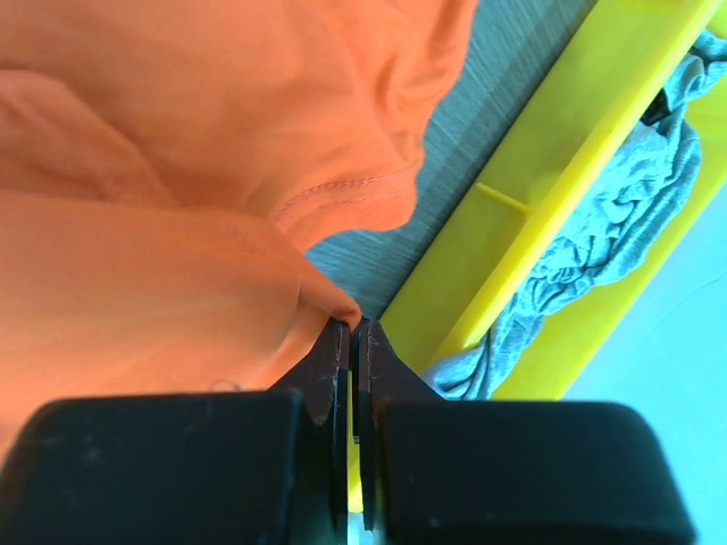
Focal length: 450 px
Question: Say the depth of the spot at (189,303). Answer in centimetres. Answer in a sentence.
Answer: The z-distance from the camera to the spot at (189,303) is 14.9 cm.

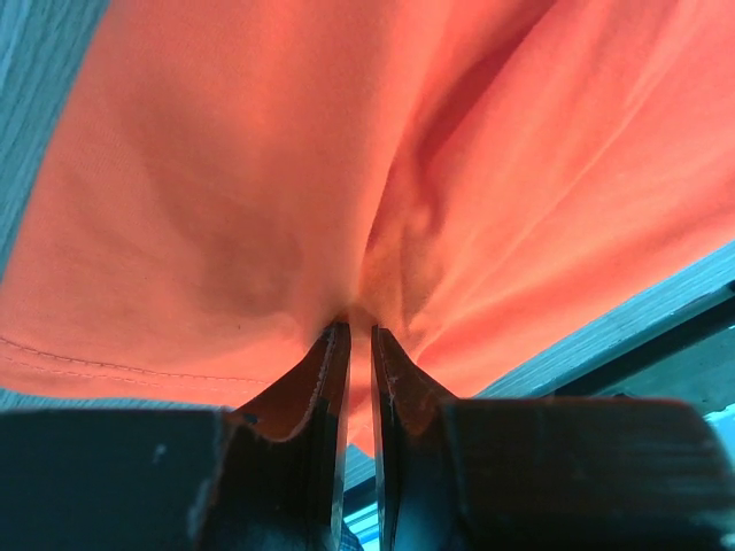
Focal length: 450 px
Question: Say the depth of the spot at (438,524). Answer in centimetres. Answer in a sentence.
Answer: The z-distance from the camera to the spot at (438,524) is 4.0 cm.

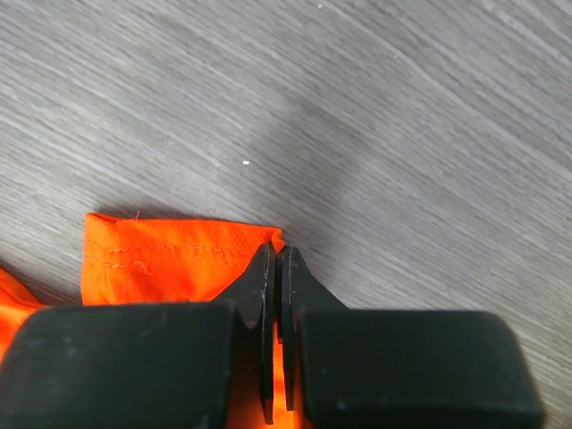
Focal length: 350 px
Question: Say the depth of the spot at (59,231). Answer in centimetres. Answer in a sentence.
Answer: The z-distance from the camera to the spot at (59,231) is 15.1 cm.

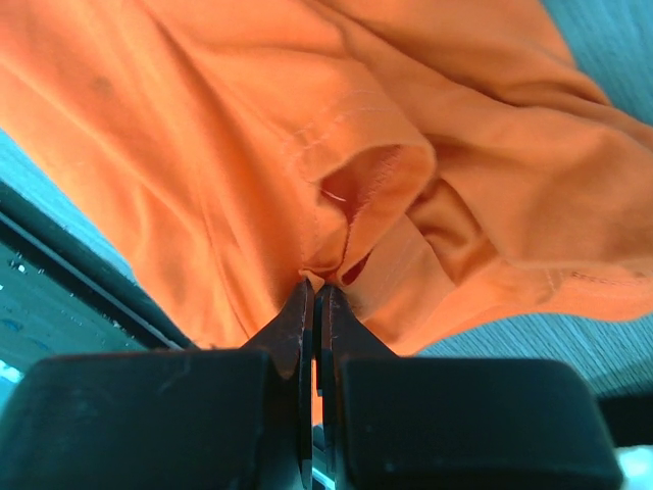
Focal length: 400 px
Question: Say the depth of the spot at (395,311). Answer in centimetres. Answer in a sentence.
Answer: The z-distance from the camera to the spot at (395,311) is 17.4 cm.

